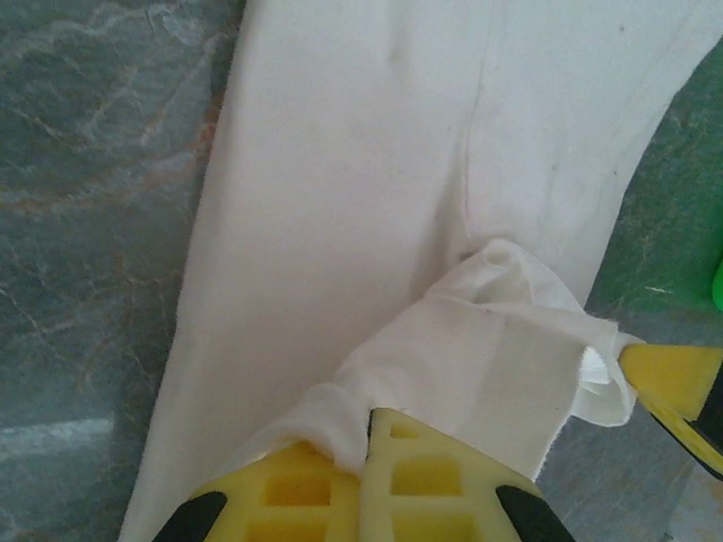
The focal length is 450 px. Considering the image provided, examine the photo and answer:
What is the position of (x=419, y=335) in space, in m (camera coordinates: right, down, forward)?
(0.024, 0.024, 0.166)

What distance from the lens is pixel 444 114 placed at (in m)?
0.166

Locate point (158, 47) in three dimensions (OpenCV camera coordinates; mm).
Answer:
(-52, -59, 117)

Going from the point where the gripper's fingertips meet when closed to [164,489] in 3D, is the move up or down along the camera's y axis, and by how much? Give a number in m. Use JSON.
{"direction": "down", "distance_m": 0.042}

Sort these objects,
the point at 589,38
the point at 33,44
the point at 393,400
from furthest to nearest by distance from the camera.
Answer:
1. the point at 589,38
2. the point at 393,400
3. the point at 33,44

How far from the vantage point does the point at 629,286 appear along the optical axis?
0.308m

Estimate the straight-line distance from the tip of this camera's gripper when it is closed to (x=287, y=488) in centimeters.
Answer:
2.5

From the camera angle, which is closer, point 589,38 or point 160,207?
point 160,207

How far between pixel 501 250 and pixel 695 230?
0.252 meters

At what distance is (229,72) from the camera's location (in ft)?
0.421

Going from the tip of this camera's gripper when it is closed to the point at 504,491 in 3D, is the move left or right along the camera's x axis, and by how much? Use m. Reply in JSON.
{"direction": "right", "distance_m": 0.020}

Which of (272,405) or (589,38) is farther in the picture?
(589,38)

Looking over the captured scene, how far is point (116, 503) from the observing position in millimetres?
152

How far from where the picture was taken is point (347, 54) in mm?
141

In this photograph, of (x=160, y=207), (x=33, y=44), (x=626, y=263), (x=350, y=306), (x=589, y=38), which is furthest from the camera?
(x=626, y=263)

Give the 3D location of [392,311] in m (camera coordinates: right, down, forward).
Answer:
(0.015, 0.016, 0.184)

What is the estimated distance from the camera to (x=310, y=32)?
13.3 centimetres

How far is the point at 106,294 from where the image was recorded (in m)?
0.129

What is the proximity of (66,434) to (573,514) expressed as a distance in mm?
421

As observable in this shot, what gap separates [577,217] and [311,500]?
21.1 cm

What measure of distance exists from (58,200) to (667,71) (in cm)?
28.3

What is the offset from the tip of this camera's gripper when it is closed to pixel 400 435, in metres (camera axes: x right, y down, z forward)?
(0.007, -0.004, -0.011)

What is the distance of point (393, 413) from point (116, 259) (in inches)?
3.59

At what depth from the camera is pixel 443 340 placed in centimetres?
16.6

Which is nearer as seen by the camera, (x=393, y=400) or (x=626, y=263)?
(x=393, y=400)

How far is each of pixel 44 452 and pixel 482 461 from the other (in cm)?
13.2

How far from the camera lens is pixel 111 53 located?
4.40 inches
